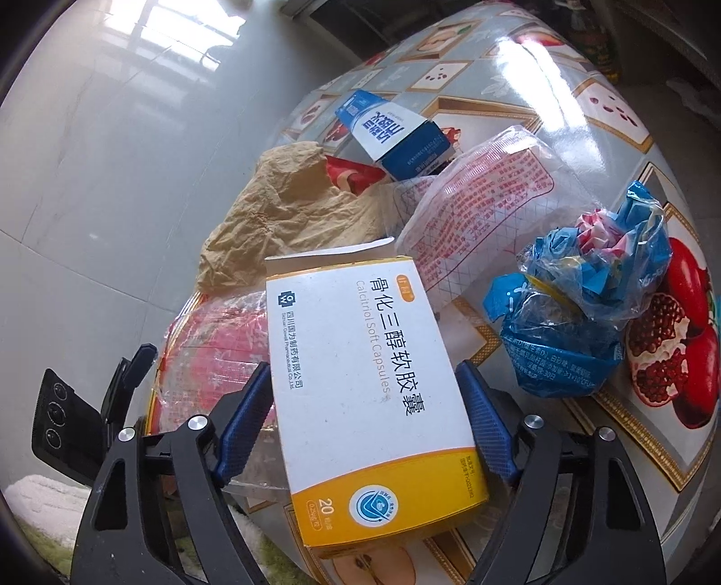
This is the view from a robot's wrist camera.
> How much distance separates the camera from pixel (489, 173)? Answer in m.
Close to 0.109 meters.
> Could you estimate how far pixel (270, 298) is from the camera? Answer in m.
Its depth is about 0.112 meters.
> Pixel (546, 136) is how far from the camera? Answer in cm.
It's 12.3 centimeters away.
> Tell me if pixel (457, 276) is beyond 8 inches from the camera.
Nope
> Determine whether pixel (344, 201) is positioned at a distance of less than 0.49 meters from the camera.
Yep
